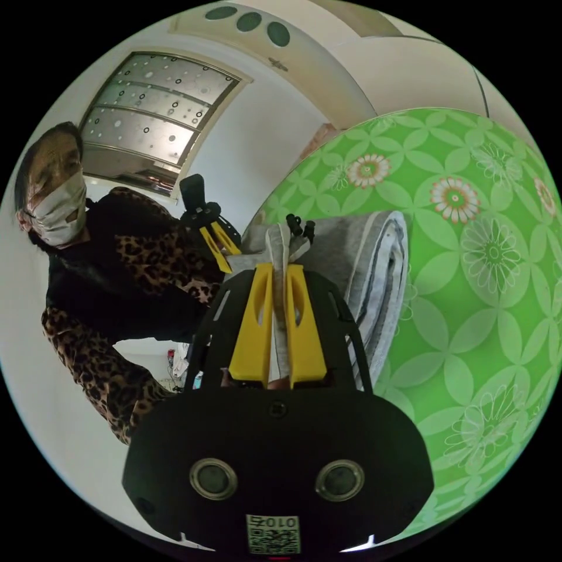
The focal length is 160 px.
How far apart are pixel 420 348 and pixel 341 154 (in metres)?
0.296

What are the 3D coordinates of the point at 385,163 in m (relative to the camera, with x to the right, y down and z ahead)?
(0.140, -0.165, 0.157)

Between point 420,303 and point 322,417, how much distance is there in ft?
0.485

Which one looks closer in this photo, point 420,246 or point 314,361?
point 314,361

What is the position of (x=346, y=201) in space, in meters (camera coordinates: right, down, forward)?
(0.090, -0.117, 0.199)

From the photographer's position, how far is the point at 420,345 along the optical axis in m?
0.116

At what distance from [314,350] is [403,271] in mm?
127

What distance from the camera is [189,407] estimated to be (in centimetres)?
4.2

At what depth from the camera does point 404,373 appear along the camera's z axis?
0.121 metres

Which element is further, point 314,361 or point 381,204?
point 381,204

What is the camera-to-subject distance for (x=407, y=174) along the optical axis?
136 mm

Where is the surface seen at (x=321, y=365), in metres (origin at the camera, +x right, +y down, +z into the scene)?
(0.017, 0.033, 0.062)

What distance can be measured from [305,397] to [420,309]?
0.482 feet

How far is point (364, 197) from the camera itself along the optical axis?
7.07 inches

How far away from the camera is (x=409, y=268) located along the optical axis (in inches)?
5.33

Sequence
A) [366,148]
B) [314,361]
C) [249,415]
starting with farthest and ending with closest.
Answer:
1. [366,148]
2. [314,361]
3. [249,415]

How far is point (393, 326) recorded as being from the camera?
0.126 metres

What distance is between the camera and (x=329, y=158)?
0.746ft

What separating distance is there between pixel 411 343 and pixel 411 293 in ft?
0.163

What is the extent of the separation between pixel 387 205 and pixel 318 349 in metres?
0.188

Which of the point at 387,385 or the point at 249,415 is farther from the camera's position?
the point at 387,385

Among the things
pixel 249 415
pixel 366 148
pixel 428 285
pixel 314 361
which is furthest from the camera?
pixel 366 148

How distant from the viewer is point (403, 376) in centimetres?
12.1
